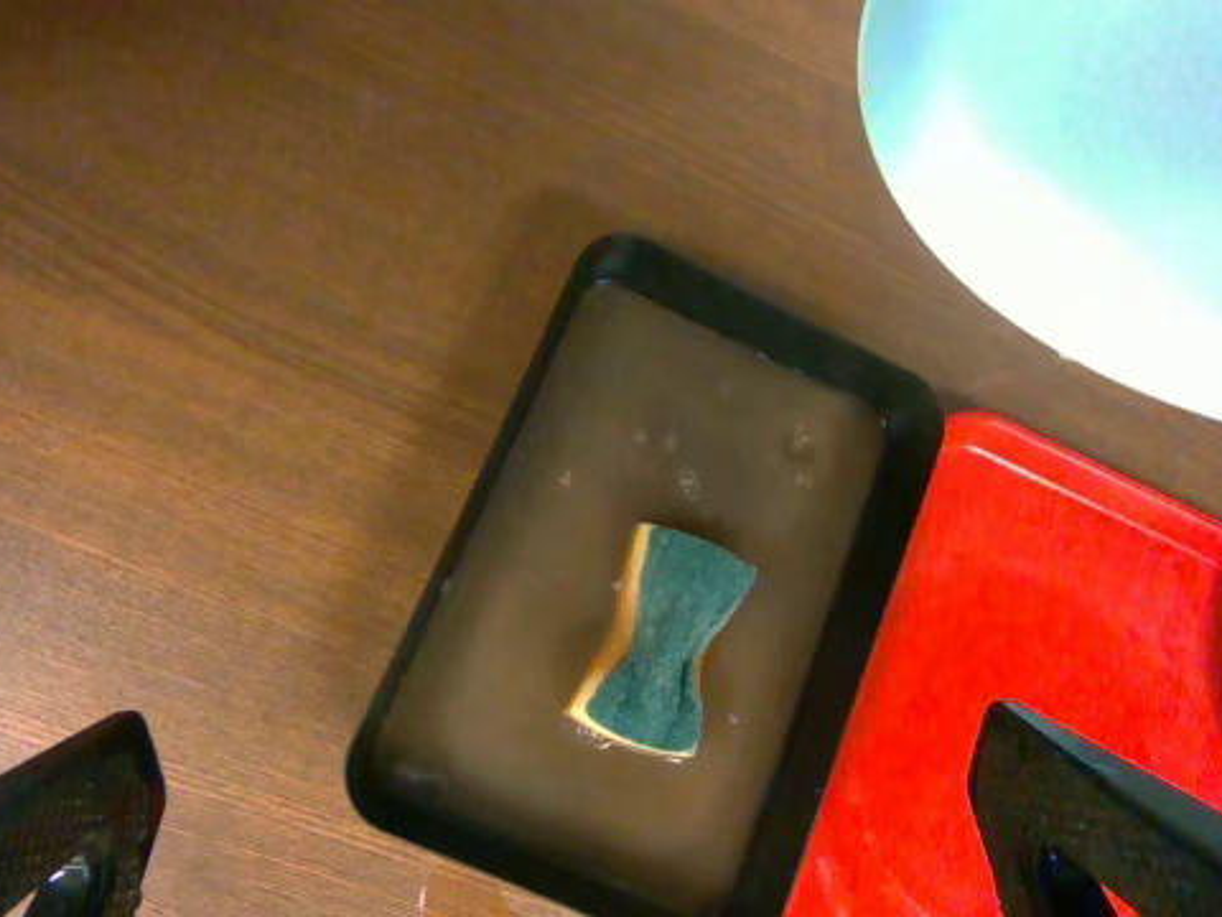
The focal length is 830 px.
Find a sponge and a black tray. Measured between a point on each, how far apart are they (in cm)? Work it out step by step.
Sponge: pixel (686, 582), depth ≈ 36.7 cm
Black tray: pixel (630, 263), depth ≈ 39.5 cm
Offset across the image ≈ 14.9 cm
Depth offset = 39.5 - 36.7 = 2.8 cm
Total distance = √(offset across the image² + depth offset²) = √(14.9² + 2.8²) = 15.2 cm
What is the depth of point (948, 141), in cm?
20.0
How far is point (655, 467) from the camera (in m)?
0.39
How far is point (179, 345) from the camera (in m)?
0.37
